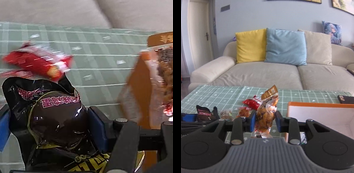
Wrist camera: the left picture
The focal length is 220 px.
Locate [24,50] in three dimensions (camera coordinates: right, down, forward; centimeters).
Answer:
(-12.6, -7.2, 43.3)

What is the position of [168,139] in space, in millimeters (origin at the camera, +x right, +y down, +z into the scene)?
(35, 23, 87)

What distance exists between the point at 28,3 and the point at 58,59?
303 mm

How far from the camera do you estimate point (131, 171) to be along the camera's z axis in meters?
0.07

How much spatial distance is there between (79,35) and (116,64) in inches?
5.12

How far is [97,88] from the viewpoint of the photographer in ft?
1.41

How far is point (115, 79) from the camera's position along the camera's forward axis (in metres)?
0.46

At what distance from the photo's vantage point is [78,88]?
0.42m

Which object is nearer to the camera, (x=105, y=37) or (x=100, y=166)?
(x=100, y=166)

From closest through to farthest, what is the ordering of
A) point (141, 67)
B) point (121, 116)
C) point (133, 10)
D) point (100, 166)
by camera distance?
point (100, 166) < point (141, 67) < point (121, 116) < point (133, 10)

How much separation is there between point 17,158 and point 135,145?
246 mm

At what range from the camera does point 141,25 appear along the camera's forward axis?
702 mm

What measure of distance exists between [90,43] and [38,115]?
0.43 meters

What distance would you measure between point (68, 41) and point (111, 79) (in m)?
0.15

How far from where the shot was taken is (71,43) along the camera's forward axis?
52.5cm

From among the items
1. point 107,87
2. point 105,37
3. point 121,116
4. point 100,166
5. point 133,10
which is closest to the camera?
point 100,166

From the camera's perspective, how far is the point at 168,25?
2.460ft

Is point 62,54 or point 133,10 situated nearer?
point 62,54

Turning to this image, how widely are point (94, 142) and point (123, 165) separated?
0.06 metres

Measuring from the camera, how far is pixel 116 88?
44.2cm

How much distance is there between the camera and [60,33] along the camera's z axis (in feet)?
1.79

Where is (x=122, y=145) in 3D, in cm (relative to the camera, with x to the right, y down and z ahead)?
(1.5, 2.4, 8.5)

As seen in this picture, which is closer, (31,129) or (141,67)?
(31,129)
